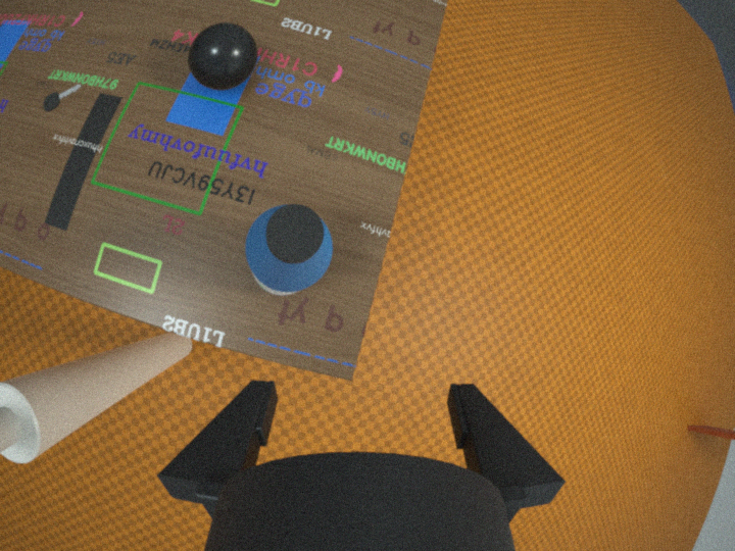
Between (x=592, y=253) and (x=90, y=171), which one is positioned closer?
(x=90, y=171)

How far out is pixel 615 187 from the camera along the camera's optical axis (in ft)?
5.501

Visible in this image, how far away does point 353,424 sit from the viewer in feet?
4.005

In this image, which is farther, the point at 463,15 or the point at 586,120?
the point at 586,120

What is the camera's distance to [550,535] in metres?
1.427

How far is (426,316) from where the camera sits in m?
1.320

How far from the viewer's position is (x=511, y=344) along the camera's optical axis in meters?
1.411

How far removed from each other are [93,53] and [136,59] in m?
0.066

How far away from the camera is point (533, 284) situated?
146.1 cm

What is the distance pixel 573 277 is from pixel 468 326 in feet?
2.008

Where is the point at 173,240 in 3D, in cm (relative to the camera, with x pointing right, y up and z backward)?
(-18.7, 3.4, -32.5)

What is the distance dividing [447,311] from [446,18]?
137.0 cm

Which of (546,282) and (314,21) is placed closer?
(314,21)

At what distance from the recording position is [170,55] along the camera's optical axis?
33.2cm

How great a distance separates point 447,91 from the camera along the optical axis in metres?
1.427

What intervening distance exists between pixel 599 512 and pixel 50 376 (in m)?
2.411

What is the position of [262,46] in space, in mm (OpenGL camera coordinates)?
(-120, 262, -361)
